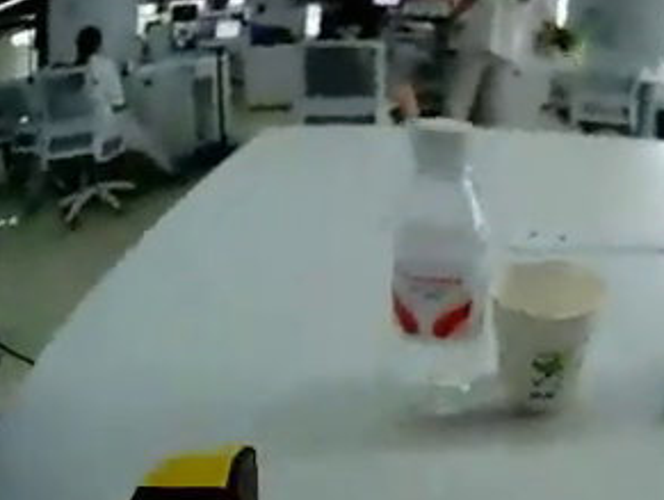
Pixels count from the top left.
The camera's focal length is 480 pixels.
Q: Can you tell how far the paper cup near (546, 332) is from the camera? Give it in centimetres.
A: 25 centimetres
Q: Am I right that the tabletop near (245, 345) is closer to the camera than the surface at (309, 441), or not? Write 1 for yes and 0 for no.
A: 0
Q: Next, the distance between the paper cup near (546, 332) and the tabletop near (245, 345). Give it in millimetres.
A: 232 millimetres
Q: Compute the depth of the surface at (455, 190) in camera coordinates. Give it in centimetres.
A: 24 centimetres
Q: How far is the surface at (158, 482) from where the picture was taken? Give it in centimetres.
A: 10 centimetres
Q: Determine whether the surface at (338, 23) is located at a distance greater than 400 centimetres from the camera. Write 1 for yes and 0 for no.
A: 0
